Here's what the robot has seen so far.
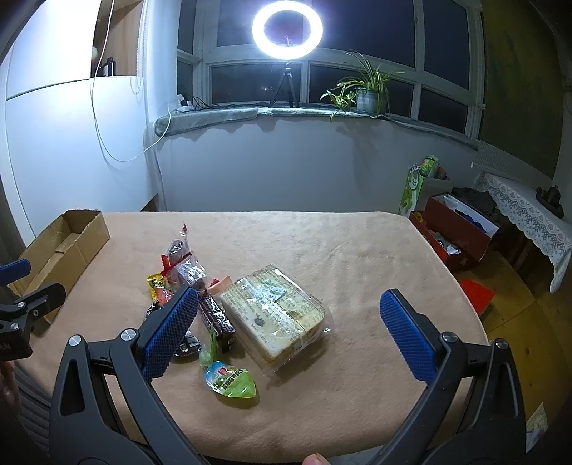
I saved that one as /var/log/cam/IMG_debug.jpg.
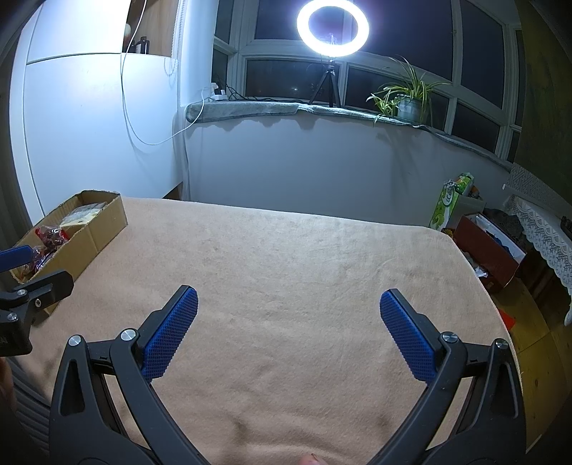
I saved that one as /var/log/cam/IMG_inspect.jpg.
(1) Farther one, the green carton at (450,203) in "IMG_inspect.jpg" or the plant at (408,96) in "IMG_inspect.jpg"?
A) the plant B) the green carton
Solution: B) the green carton
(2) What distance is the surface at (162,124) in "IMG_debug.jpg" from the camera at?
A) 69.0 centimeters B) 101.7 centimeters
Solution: A) 69.0 centimeters
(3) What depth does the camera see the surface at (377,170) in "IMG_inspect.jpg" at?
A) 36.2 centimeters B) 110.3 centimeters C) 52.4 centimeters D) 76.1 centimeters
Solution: D) 76.1 centimeters
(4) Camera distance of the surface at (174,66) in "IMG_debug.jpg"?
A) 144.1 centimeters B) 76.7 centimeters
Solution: B) 76.7 centimeters
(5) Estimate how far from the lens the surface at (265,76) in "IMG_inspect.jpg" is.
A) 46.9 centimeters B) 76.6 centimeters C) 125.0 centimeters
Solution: C) 125.0 centimeters
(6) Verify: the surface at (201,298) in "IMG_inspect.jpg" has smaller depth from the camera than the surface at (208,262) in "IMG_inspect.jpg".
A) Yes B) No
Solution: A) Yes
